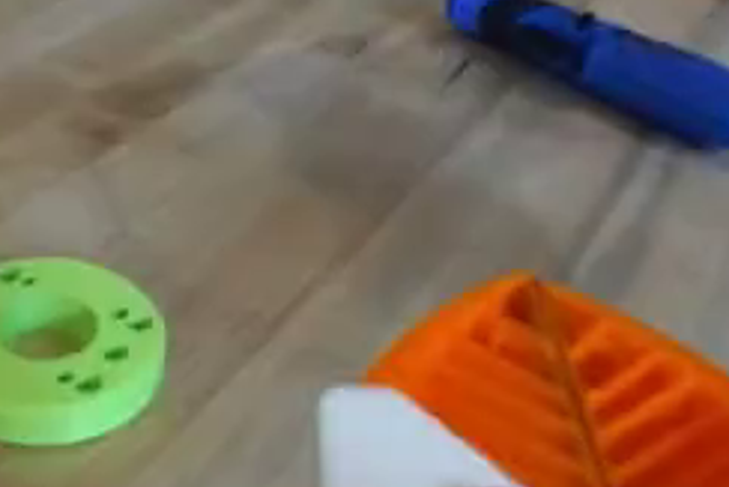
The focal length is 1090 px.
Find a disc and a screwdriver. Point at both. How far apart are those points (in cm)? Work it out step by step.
Disc: pixel (43, 345), depth ≈ 41.9 cm
Screwdriver: pixel (605, 58), depth ≈ 64.0 cm
Offset across the image ≈ 32.4 cm
Depth offset = 64.0 - 41.9 = 22.1 cm
Total distance = √(offset across the image² + depth offset²) = √(32.4² + 22.1²) = 39.2 cm
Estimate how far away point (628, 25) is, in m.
0.78
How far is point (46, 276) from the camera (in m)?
0.43
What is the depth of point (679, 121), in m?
0.63
